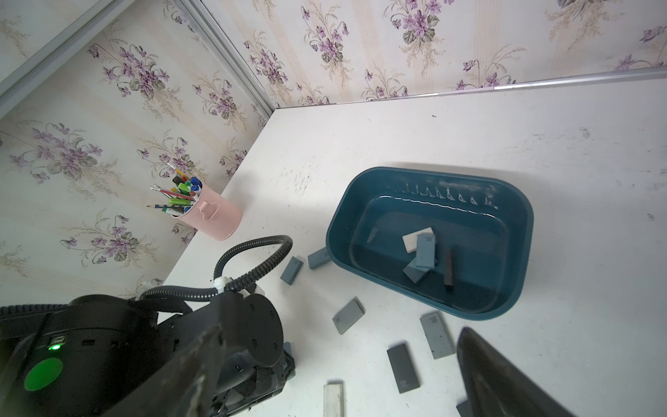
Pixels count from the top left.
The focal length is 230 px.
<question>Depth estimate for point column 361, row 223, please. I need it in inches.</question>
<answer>16.4 inches</answer>
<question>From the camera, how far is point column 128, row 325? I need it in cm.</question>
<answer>16.2 centimeters</answer>
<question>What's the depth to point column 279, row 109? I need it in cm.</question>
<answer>78.0 centimeters</answer>
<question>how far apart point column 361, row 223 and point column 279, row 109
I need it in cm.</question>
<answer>54.4 centimeters</answer>
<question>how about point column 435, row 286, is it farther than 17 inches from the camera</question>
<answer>No</answer>
